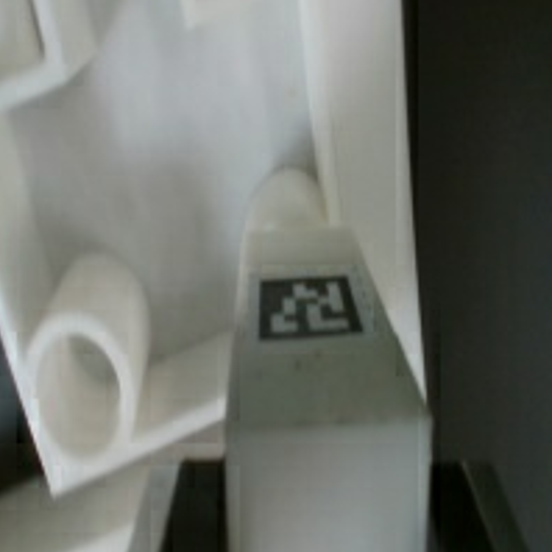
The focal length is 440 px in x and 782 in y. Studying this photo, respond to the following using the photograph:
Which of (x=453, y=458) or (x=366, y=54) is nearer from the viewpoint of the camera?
(x=366, y=54)

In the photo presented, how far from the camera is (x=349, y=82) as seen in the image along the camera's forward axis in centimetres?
11.7

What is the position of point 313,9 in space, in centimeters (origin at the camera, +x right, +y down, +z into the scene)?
(1.0, -3.9, 11.4)

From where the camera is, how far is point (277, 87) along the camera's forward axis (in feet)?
0.468

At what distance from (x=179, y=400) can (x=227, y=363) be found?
0.017 m

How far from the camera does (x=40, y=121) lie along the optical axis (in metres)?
0.141

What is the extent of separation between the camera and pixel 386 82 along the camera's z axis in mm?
117

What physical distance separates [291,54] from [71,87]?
0.069 metres

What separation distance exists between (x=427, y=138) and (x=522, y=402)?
81 mm

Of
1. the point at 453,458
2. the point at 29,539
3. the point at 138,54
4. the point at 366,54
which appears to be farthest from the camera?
the point at 453,458

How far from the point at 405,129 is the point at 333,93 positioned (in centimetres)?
2.1

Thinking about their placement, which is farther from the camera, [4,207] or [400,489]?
[4,207]

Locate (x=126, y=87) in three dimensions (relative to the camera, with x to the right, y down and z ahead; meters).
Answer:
(-0.047, -0.033, 0.140)

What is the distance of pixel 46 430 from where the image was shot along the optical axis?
0.450 ft

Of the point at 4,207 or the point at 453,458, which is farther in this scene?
the point at 453,458

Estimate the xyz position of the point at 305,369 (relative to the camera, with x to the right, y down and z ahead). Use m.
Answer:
(0.005, 0.009, 0.076)

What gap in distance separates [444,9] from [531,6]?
0.098 feet

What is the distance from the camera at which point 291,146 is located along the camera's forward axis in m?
0.148

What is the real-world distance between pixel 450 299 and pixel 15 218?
0.495 ft

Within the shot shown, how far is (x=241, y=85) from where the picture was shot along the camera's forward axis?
0.142 m

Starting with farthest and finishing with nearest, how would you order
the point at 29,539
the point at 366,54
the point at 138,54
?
the point at 29,539, the point at 138,54, the point at 366,54

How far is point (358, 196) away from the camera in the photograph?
0.409 feet

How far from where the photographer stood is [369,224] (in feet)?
0.416
